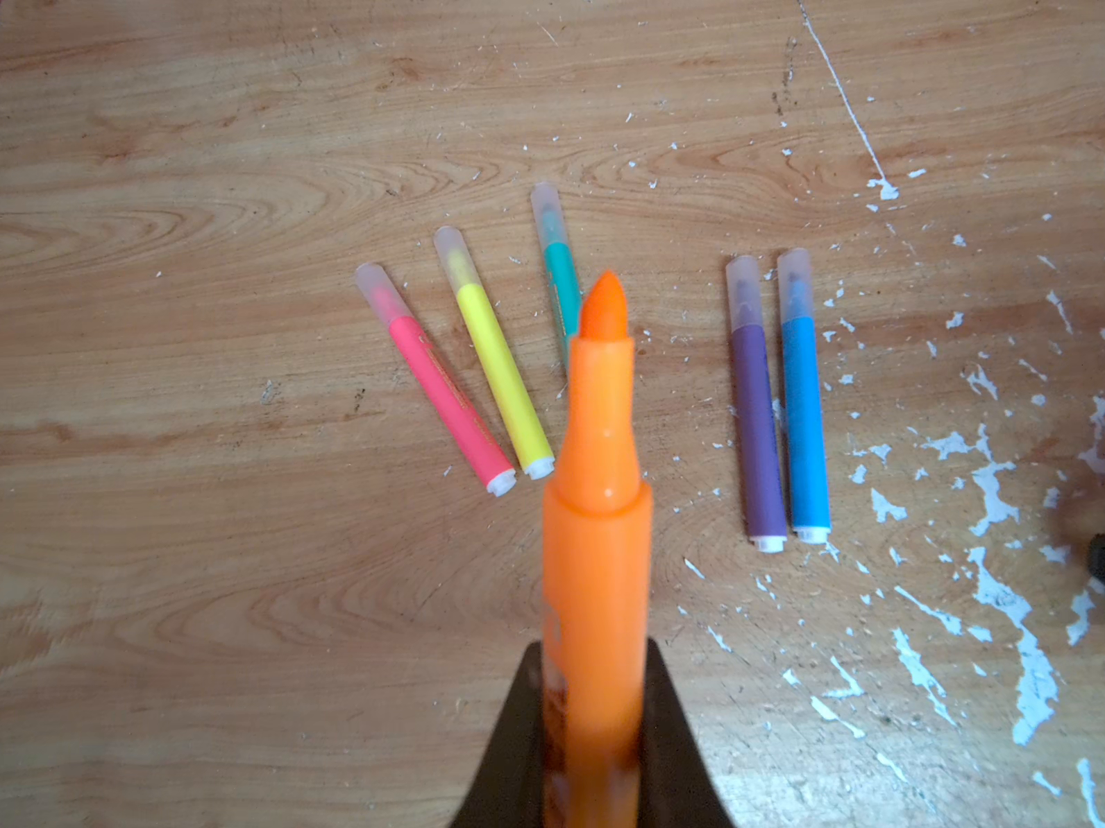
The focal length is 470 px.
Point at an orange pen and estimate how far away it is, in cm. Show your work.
Pixel: (595, 495)
Edges: (544, 551), (651, 552)
Size in the image = √((651 - 544)² + (552 - 551)²) = 107 px
Physical size ≈ 1.4 cm
Distance from the camera = focal length · physical size / size in the image = 470 · 1.4 / 107 = 6.1 cm
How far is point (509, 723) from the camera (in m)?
0.07
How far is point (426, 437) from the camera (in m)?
0.23
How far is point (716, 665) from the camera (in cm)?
20.1
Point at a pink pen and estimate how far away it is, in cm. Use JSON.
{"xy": [480, 449], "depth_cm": 21.6}
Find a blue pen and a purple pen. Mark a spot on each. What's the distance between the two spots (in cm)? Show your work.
Blue pen: at (808, 483), depth ≈ 20.8 cm
Purple pen: at (762, 492), depth ≈ 20.8 cm
Gap in the image plane ≈ 2.1 cm
Depth gap = 20.8 - 20.8 = 0.0 cm
Distance = √(gap in the image plane² + depth gap²) = √(2.1² + 0.0²) = 2.1 cm
